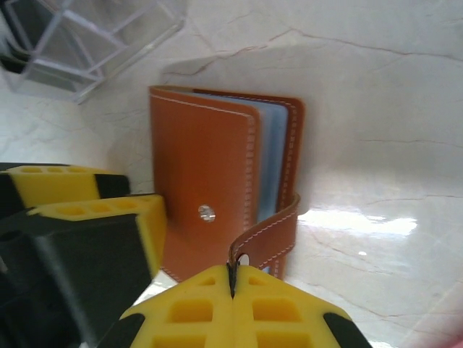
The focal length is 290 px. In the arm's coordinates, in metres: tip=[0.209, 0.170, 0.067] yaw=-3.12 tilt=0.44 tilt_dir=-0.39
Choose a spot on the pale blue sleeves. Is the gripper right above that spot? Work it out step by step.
Pale blue sleeves: at (271, 145)
Spot straight below the gripper: (250, 255)
Error right in the image ≈ 0.001 m
Error up in the image ≈ 0.038 m
Image right, in the arm's axes = (cos(yaw), sin(yaw)) = (cos(-3.12), sin(-3.12)) = (-1.000, -0.022)
Image up, in the arm's axes = (-sin(yaw), cos(yaw)) = (0.022, -1.000)
Move = error right * image right + error up * image up = 0.001 * (-1.000, -0.022) + 0.038 * (0.022, -1.000) = (0.000, -0.038) m
Goal = tip + move = (0.209, 0.170) + (0.000, -0.038) = (0.209, 0.132) m
Distance to move = sqrt(0.000^2 + (-0.038)^2) = 0.038 m
Lined up (within 0.02 m)? 0.038 >= 0.02, so no
